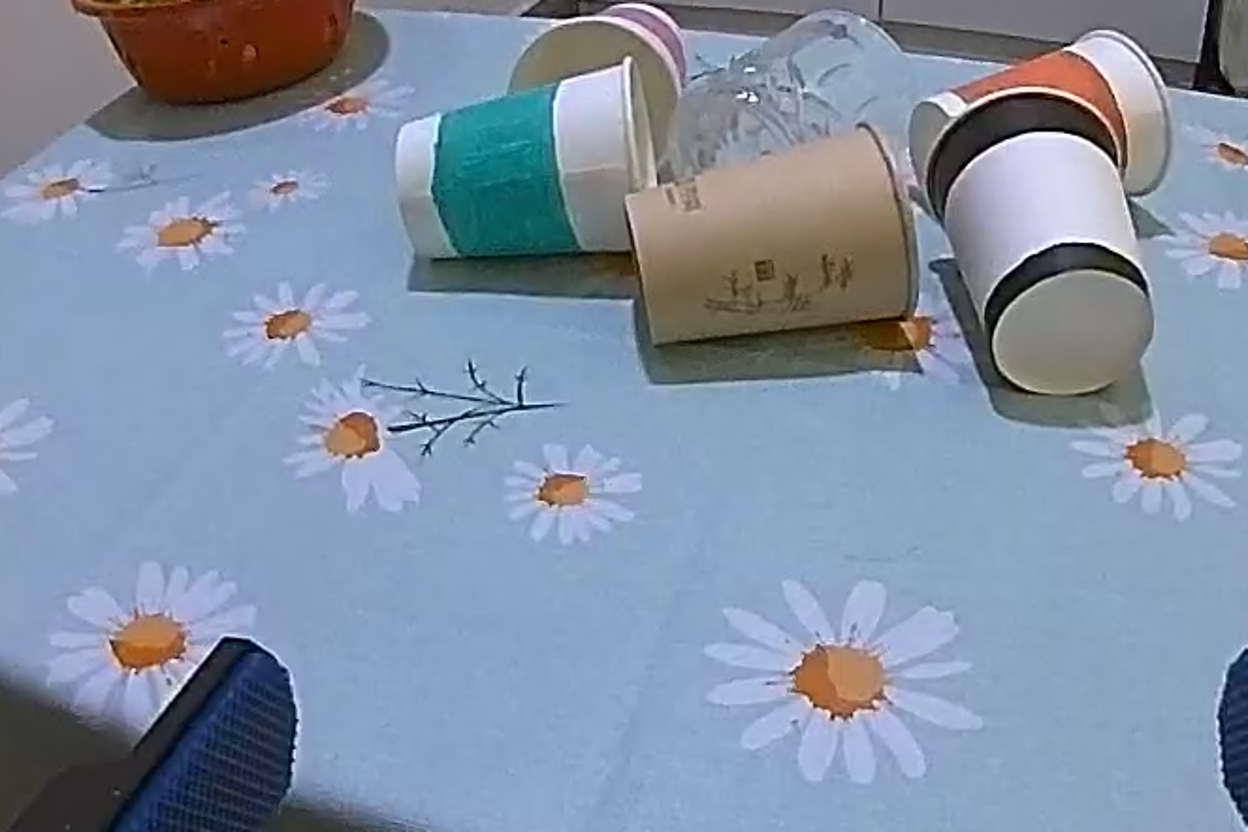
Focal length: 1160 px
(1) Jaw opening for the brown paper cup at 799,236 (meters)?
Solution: Somewhere near 0.06 m.
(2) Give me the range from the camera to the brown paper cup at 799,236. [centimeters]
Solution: Depth: 36 cm.
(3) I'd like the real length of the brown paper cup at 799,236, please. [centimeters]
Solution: Around 9 cm, longest side.
